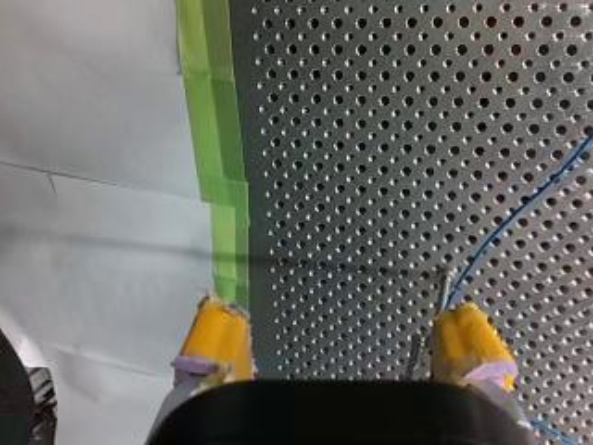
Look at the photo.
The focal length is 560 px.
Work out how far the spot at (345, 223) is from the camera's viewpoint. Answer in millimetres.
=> around 521 millimeters
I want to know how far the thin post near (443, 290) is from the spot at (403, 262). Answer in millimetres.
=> around 45 millimeters
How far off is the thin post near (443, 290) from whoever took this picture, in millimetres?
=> around 507 millimeters
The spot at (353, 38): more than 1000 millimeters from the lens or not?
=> no
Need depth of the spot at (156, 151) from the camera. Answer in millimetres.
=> around 561 millimeters
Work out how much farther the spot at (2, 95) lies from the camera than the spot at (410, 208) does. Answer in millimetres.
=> around 107 millimeters
